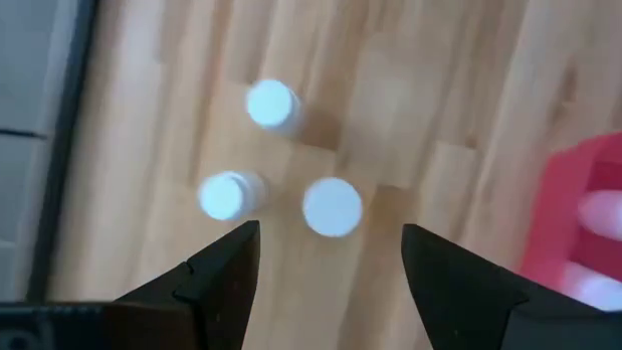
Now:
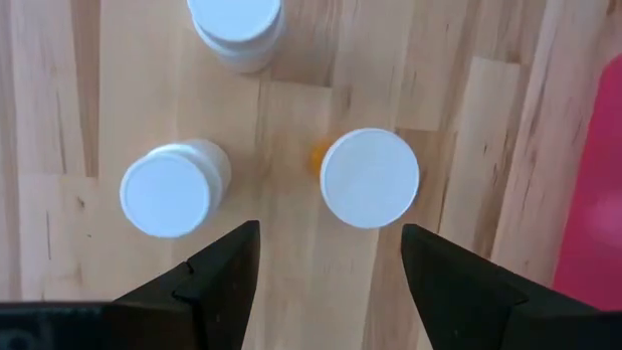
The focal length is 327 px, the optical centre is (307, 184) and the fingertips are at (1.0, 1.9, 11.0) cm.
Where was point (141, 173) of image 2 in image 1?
[211, 185]
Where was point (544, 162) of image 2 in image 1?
[496, 225]
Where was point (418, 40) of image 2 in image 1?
[397, 127]
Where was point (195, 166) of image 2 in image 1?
[237, 185]
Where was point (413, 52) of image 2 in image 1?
[393, 135]
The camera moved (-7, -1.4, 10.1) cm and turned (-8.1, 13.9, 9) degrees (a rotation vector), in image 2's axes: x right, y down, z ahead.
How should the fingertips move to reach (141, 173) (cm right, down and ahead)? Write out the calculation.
In image 1: (211, 185)
Lens distortion: small
Corrected for the turn = (211, 185) rotated by (8.1, -13.9, -9) degrees = (113, 160)
Shift in x = 113 - 141 = -28 px
Pixels from centre = 113 - 307 = -194 px
Depth = (focal length · move right - pixels from centre · move ahead) / shift = (327 · (-7) - (-194) · 10.1) / (-28) = (-2289 - (-1959.4)) / (-28) = -329.6 / (-28) = 11.8 cm
Right of the camera = (x - centre x) · depth / focal length = (141 - 307) · 11.8 / 327 = -6.0 cm
Down from the camera = (y - centre y) · depth / focal length = (173 - 184) · 11.8 / 327 = -0.4 cm
From the fingertips = (right, down, depth) - fingertips = (-6.0, -0.4, 11.8) - (1.0, 1.9, 11.0) = (-7.0, -2.3, 0.8) cm
Is that point where the fingertips would close? no
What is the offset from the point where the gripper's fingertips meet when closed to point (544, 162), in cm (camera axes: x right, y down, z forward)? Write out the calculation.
In image 1: (496, 225)
Lens distortion: small
Corrected for the turn = (496, 225) rotated by (8.1, -13.9, -9) degrees = (402, 156)
Shift in x = 402 - 544 = -142 px
Pixels from centre = 402 - 307 = 95 px
Depth = (focal length · move right - pixels from centre · move ahead) / shift = (327 · (-7) - 95 · 10.1) / (-142) = (-2289 - 959.5) / (-142) = -3248.5 / (-142) = 22.9 cm
Right of the camera ≈ 16.8 cm
Down from the camera ≈ -1.6 cm
From the fingertips = (right, down, depth) - fingertips = (16.8, -1.6, 22.9) - (1.0, 1.9, 11.0) = (15.8, -3.5, 11.9) cm
Is that point where the fingertips would close? no
